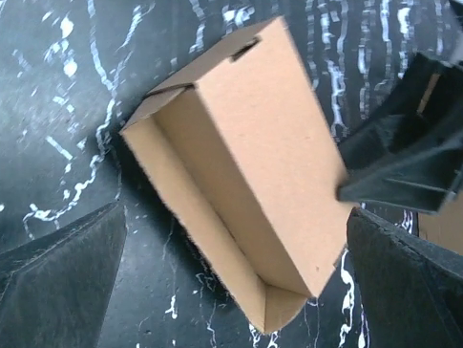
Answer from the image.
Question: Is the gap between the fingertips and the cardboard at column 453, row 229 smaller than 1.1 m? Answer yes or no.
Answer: yes

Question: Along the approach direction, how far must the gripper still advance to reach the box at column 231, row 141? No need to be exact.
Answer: Estimated 0.07 m.

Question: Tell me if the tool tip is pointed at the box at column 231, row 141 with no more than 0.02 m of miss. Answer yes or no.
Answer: no

